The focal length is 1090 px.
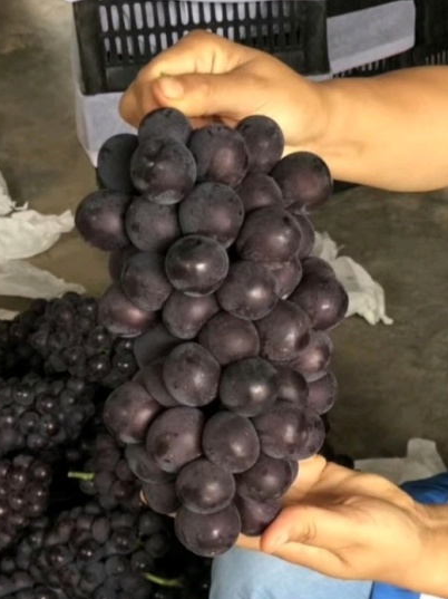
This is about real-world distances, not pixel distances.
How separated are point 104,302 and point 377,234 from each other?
2026 mm

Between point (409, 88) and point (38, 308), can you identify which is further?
point (38, 308)

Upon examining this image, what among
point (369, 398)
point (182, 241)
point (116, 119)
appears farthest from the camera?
point (116, 119)

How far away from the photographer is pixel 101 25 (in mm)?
2639

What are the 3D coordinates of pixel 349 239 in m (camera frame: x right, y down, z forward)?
(0.33, -0.15, 2.84)

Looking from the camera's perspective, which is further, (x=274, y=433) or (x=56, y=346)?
(x=56, y=346)

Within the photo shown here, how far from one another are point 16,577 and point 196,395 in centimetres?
101

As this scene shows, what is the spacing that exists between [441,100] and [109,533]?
33.7 inches

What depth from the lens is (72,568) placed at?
1.71m

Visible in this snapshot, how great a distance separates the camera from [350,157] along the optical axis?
125 centimetres

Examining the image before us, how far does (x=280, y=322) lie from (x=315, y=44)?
1959 mm

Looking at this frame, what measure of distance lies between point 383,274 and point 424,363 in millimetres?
362

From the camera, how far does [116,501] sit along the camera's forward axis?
1.72 meters

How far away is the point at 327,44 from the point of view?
9.11ft

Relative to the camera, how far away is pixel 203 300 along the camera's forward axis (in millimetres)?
859

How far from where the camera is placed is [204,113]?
104 cm

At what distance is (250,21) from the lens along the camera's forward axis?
2696mm

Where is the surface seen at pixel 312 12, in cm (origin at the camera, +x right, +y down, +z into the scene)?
(21, -68, 268)

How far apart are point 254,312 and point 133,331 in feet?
0.37

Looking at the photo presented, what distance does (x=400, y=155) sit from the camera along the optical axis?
4.14 feet

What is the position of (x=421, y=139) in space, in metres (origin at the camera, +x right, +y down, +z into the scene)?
(0.23, -0.18, 1.26)

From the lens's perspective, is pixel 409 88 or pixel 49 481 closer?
pixel 409 88

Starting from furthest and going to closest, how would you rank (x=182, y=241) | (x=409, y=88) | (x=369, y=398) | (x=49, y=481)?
(x=369, y=398) → (x=49, y=481) → (x=409, y=88) → (x=182, y=241)
